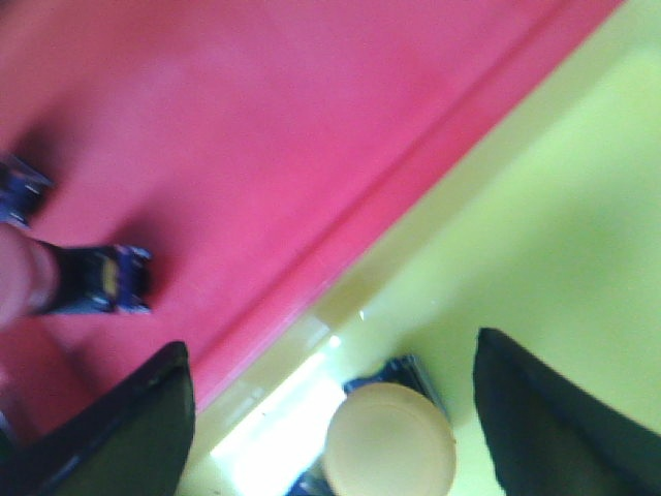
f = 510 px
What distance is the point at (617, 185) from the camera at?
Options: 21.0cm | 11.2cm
21.0cm
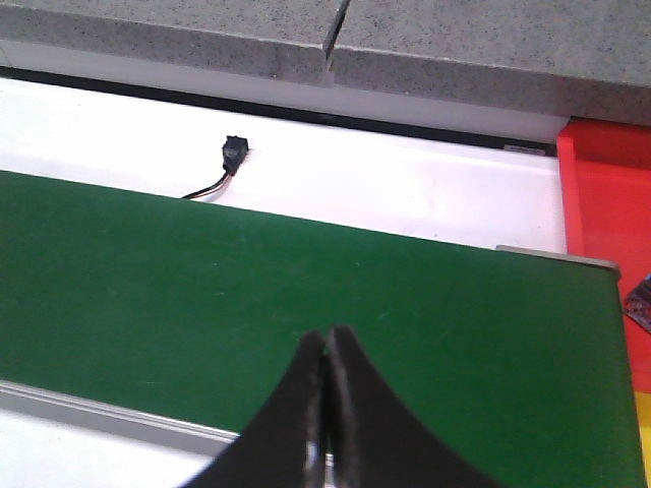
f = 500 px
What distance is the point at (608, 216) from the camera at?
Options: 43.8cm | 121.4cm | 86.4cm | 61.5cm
43.8cm
